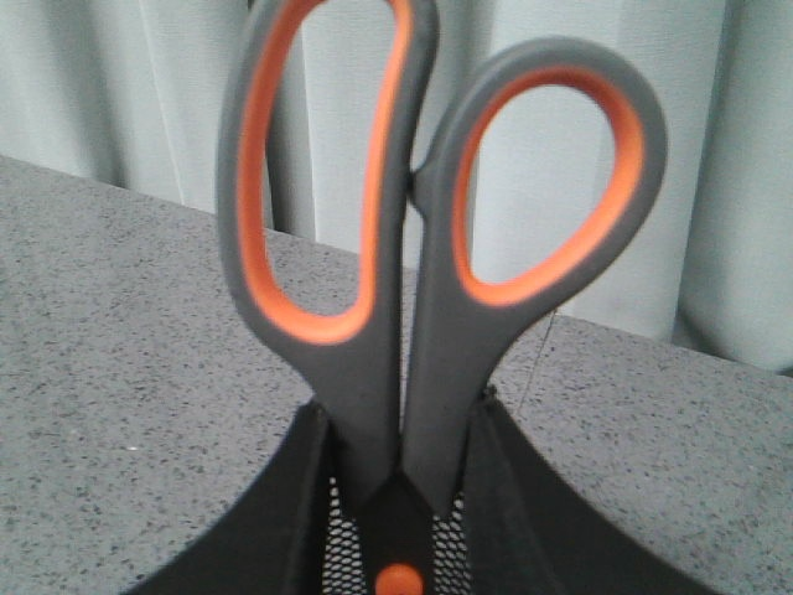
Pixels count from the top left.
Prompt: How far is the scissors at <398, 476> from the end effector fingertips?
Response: 1.0 centimeters.

